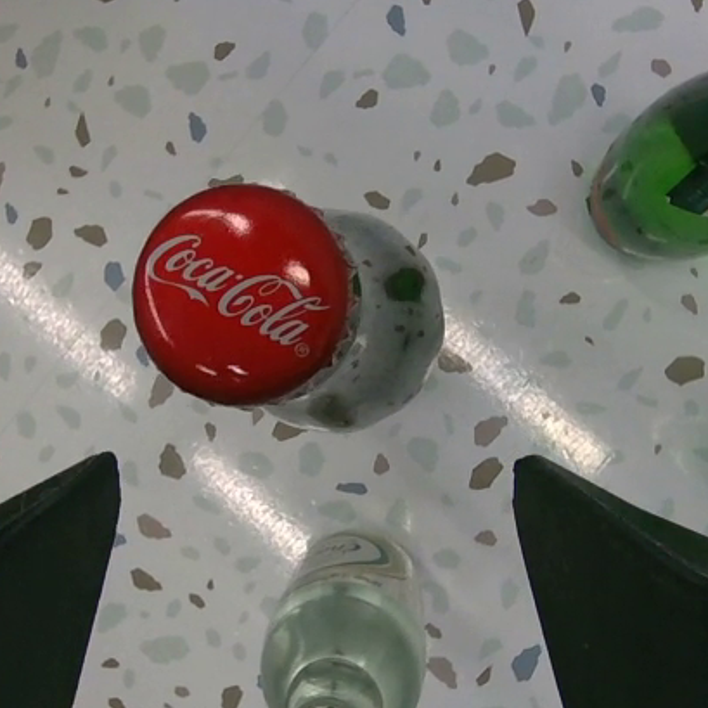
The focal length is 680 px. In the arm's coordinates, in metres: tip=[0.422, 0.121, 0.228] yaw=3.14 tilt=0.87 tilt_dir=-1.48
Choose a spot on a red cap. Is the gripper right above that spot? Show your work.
Red cap: at (243, 293)
Spot straight below the gripper: (360, 418)
Error right in the image ≈ 0.000 m
Error up in the image ≈ 0.029 m
Image right, in the arm's axes = (cos(yaw), sin(yaw)) = (cos(3.14), sin(3.14)) = (-1.000, 0.002)
Image up, in the arm's axes = (-sin(yaw), cos(yaw)) = (-0.002, -1.000)
Move = error right · image right + error up · image up = 0.000 · (-1.000, 0.002) + 0.029 · (-0.002, -1.000) = (0.000, -0.029) m
Target = tip + move = (0.422, 0.121) + (0.000, -0.029) = (0.422, 0.092) m
Length of the move = √(0.000² + (-0.029)²) = 0.029 m
Lined up (within 0.02 m)? 0.029 ≥ 0.02, so no
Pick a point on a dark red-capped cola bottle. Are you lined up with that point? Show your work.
Dark red-capped cola bottle: at (281, 305)
Spot straight below the gripper: (360, 418)
Error right in the image ≈ 0.004 m
Error up in the image ≈ 0.028 m
Image right, in the arm's axes = (cos(yaw), sin(yaw)) = (cos(3.14), sin(3.14)) = (-1.000, 0.002)
Image up, in the arm's axes = (-sin(yaw), cos(yaw)) = (-0.002, -1.000)
Move = error right · image right + error up · image up = 0.004 · (-1.000, 0.002) + 0.028 · (-0.002, -1.000) = (-0.004, -0.028) m
Target = tip + move = (0.422, 0.121) + (-0.004, -0.028) = (0.418, 0.093) m
Length of the move = √((-0.004)² + (-0.028)²) = 0.028 m
Lined up (within 0.02 m)? 0.028 ≥ 0.02, so no
